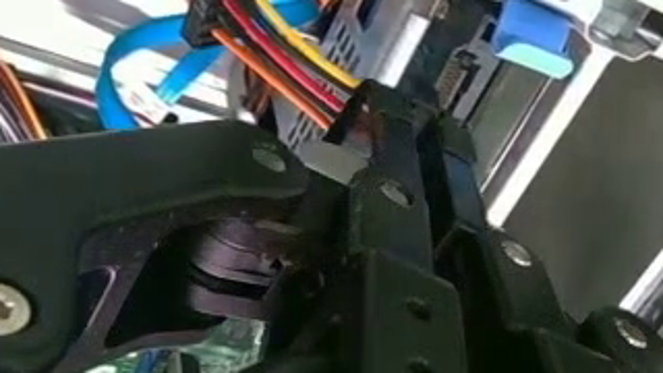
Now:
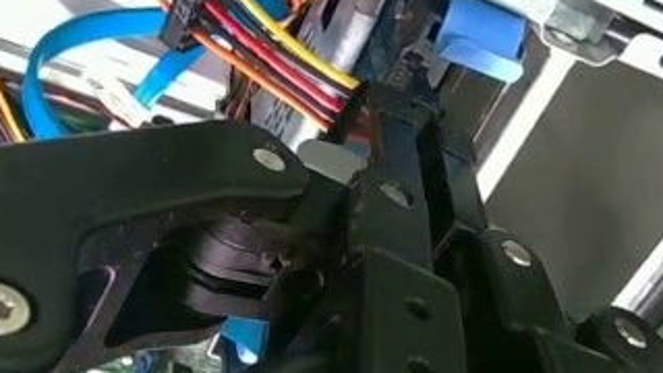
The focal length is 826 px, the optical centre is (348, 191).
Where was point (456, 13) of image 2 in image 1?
[510, 15]
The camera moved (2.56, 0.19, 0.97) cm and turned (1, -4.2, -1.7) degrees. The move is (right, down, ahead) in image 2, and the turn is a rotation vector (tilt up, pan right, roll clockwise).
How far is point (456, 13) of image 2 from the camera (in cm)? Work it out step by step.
Match in image 1: (510, 15)
Lens distortion: small
Corrected for the turn = (510, 15) rotated by (-1, 4.2, 1.7) degrees = (578, 33)
Parallax in x = 578 - 456 = 122 px
Pixels from centre = 578 - 348 = 230 px
Depth = (focal length · move right - pixels from centre · move ahead) / parallax = (826 · 2.56 - 230 · 0.97) / 122 = (2114.56 - 223.1) / 122 = 1891.46 / 122 = 15.5 cm
